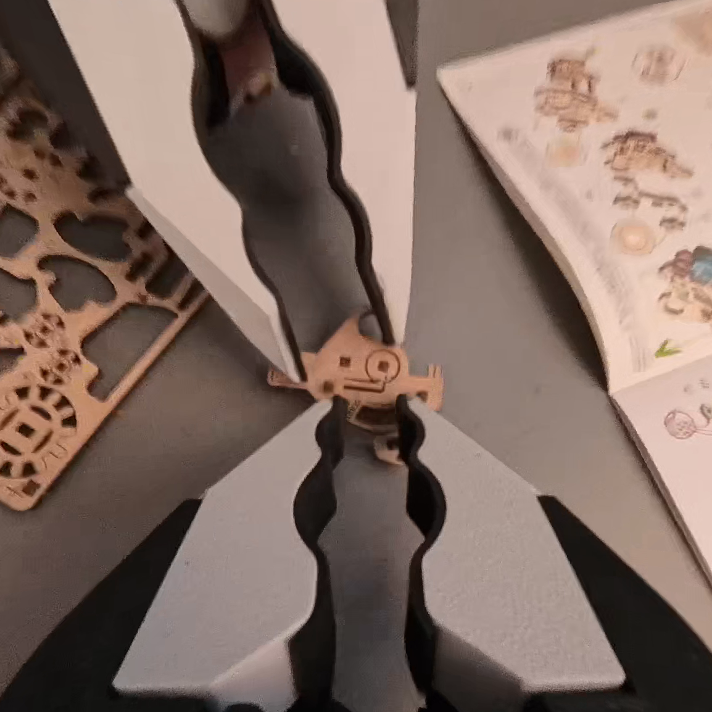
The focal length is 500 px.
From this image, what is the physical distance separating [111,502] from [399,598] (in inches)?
3.77

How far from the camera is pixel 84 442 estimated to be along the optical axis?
16.2 centimetres

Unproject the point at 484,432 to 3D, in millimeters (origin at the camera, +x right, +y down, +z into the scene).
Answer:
(44, 28, 164)

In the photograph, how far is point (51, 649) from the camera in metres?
0.063

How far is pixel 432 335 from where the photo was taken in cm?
17.9

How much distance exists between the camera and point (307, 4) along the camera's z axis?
0.129 m

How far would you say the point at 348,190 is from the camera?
0.453ft

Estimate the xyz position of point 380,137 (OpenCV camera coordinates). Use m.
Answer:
(0.007, -0.052, 0.137)

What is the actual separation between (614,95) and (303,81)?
14.2cm

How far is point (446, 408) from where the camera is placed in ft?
0.549

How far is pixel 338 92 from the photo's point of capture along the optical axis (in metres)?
0.133

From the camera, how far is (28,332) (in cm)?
17.8

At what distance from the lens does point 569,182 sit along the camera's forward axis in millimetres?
191

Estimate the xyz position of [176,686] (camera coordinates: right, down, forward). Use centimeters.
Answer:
(-2.3, 4.3, 5.8)
